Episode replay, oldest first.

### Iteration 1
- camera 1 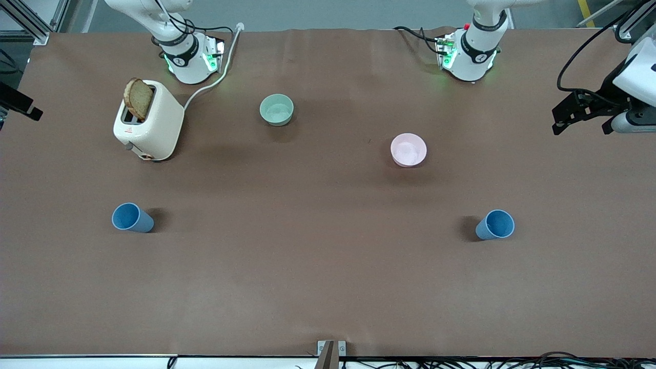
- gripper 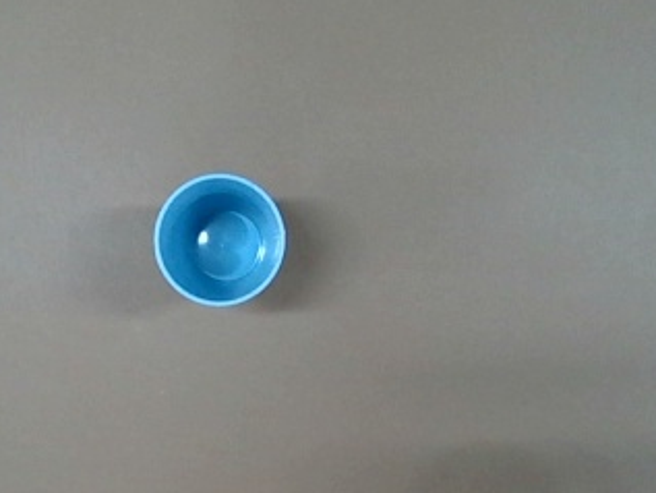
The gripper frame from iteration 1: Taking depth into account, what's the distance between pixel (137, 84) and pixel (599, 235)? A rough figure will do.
Around 36 centimetres

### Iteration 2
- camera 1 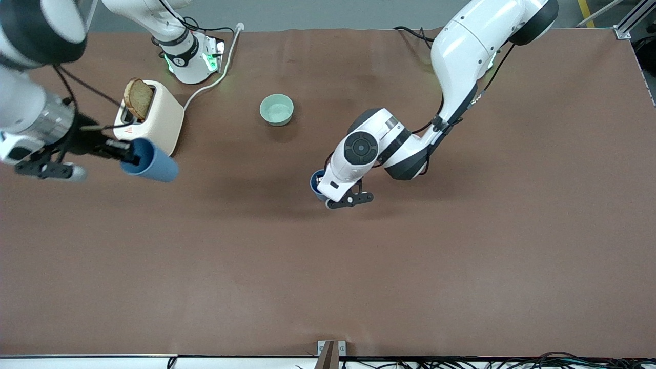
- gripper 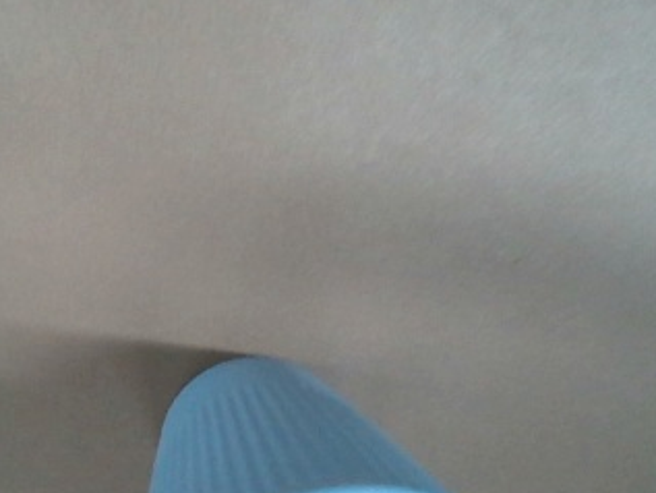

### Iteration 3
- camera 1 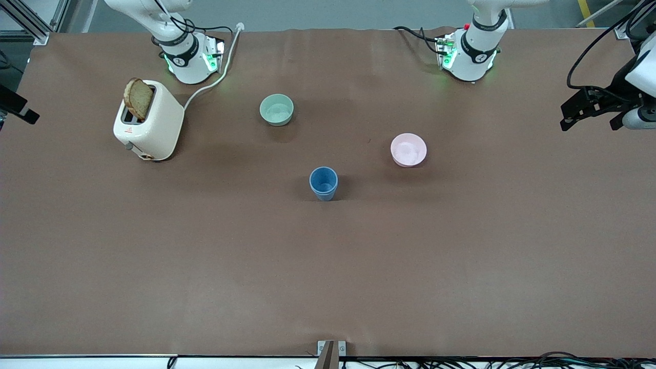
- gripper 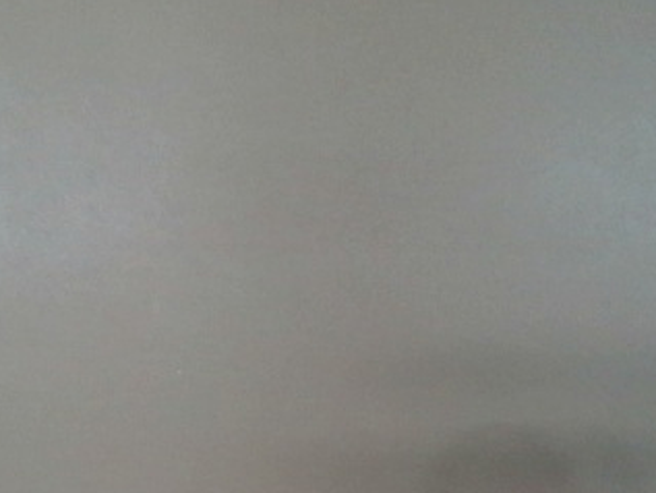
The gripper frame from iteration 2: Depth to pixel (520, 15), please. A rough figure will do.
Around 23 centimetres
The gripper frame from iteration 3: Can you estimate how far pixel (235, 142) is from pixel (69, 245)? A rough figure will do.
Around 15 centimetres
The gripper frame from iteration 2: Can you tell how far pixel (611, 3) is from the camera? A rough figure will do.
Around 23 centimetres
